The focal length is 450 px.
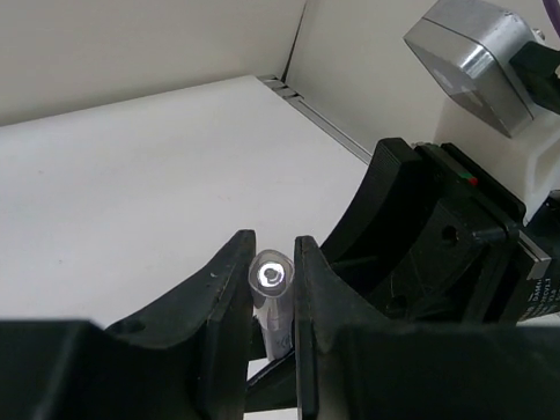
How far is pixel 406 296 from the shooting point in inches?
6.37

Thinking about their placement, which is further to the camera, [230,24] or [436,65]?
[230,24]

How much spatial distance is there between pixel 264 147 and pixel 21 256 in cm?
35.7

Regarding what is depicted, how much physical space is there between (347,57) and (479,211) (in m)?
0.737

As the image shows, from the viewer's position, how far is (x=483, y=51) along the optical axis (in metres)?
0.126

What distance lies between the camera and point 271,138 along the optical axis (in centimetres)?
69.9

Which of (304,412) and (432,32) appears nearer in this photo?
(304,412)

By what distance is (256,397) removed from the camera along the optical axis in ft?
0.611

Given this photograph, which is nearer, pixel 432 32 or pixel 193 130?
pixel 432 32

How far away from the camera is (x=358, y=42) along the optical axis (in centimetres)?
80.2

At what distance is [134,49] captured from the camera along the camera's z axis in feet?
2.064

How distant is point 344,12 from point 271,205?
423 mm

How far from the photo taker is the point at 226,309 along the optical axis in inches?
3.49

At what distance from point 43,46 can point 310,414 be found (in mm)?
591

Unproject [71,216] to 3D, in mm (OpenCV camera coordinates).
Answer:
(-220, 7, 481)

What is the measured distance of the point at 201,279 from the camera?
10.3 centimetres

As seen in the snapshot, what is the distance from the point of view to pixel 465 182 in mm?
159

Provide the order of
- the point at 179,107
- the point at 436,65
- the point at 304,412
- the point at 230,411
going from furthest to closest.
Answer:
the point at 179,107
the point at 436,65
the point at 230,411
the point at 304,412

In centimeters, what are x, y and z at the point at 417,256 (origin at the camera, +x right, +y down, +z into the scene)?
(4.9, 1.6, 16.0)

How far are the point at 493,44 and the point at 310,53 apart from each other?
2.607ft

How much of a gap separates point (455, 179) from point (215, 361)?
0.117 metres

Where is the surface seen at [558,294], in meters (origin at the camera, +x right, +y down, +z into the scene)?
(0.113, 0.034, 0.181)

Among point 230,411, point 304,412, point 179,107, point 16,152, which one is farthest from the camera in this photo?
point 179,107
